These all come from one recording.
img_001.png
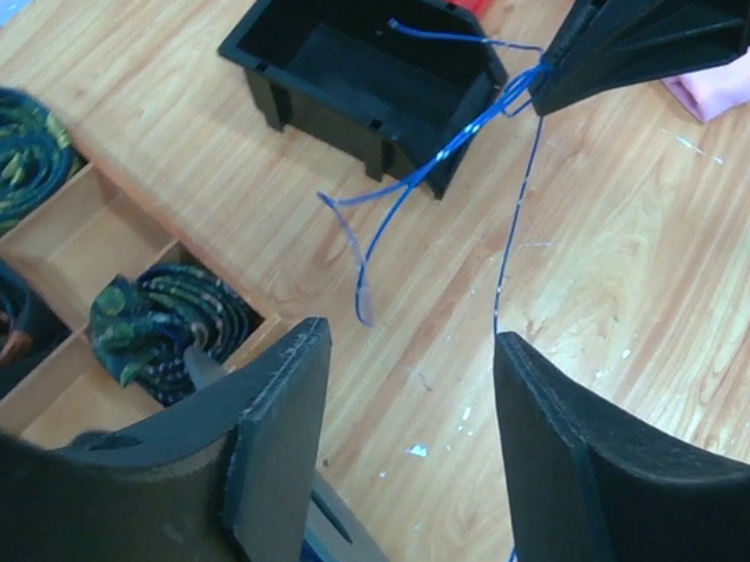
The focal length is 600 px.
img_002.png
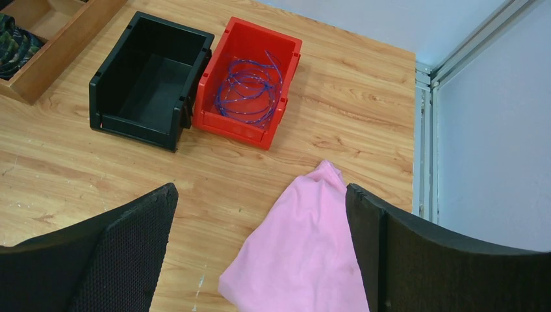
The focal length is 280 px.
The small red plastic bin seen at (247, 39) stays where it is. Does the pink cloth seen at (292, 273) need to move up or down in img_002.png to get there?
up
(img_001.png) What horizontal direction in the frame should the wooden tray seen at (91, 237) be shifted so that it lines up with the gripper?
right
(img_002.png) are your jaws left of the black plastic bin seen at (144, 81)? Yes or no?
No.
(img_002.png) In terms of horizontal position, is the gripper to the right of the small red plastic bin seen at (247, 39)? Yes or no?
Yes.
